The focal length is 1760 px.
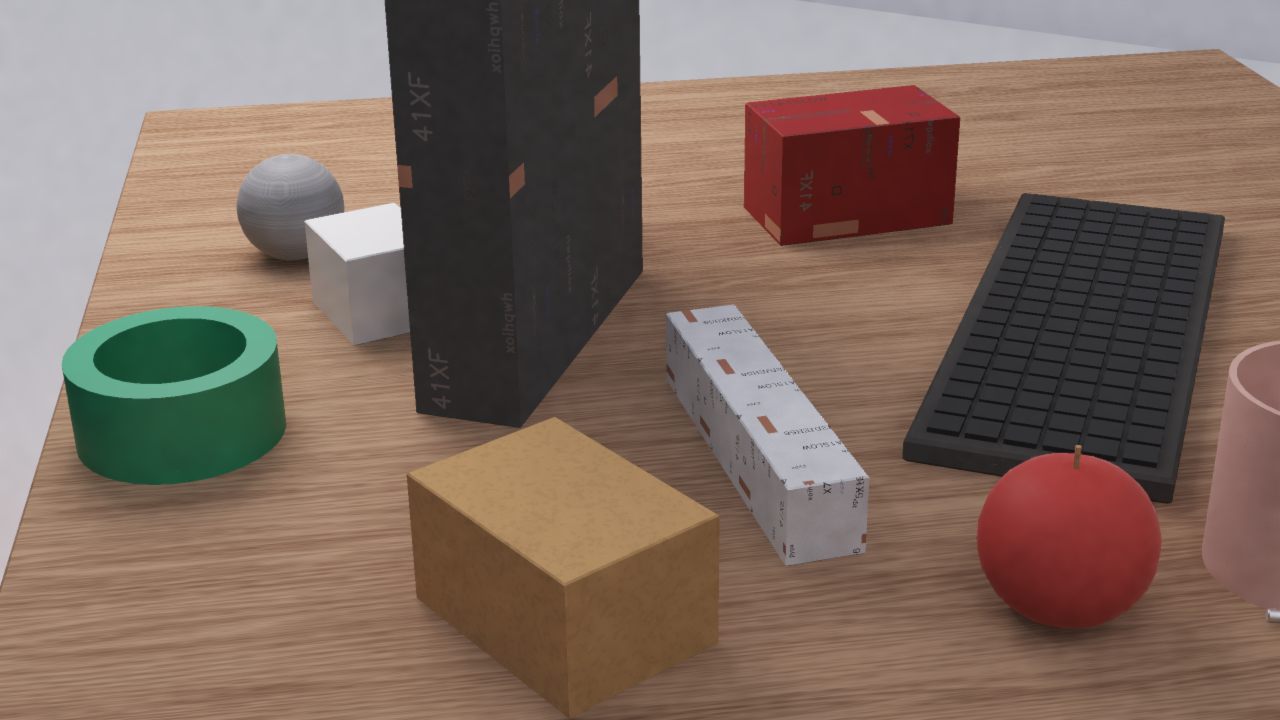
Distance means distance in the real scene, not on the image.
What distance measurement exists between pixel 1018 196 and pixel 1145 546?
0.522m

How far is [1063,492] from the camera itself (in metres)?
0.719

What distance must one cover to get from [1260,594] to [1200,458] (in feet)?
0.426

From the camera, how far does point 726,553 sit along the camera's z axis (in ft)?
2.642

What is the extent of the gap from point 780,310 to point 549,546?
382mm

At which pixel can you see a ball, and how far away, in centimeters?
[286,203], 107.6 centimeters

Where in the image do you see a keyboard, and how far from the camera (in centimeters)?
[1077, 343], 95.8 centimeters

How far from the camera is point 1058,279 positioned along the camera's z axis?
3.404ft

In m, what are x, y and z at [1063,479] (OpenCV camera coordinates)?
(0.174, 0.049, 0.725)

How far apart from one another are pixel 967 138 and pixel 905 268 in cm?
25.3

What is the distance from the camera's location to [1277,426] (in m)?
0.727

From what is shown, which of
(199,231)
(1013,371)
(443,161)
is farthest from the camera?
(199,231)

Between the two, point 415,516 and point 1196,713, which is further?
point 415,516

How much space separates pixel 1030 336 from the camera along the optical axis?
96.7cm

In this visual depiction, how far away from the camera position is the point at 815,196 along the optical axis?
112.0 cm

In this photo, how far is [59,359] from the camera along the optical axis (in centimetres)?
248.4

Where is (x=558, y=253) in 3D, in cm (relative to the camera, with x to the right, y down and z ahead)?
(-4.3, -5.7, 93.6)

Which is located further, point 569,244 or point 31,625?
point 569,244

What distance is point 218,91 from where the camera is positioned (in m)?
3.586
